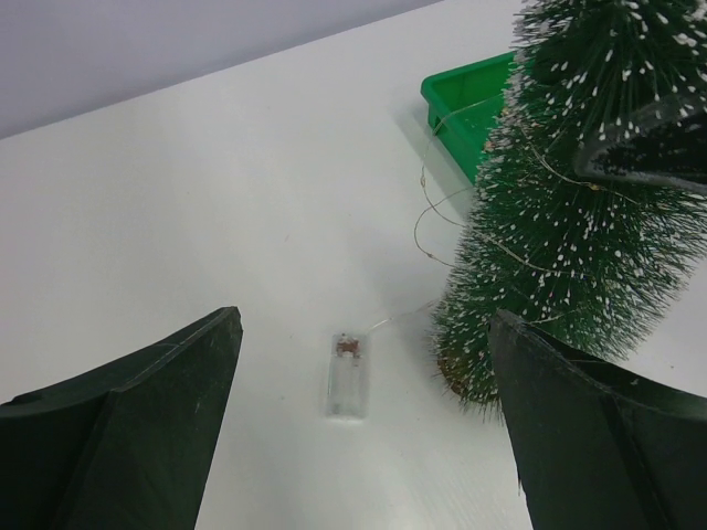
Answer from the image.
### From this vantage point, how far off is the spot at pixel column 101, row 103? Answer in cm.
59.9 cm.

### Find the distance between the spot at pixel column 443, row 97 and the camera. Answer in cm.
55.4 cm.

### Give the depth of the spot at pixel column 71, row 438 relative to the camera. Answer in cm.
About 6.5 cm.

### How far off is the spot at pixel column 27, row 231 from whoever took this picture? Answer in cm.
Approximately 49.6 cm.

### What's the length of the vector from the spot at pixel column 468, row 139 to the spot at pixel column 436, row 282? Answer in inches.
Just about 6.5 in.

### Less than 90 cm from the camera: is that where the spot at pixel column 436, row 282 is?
yes

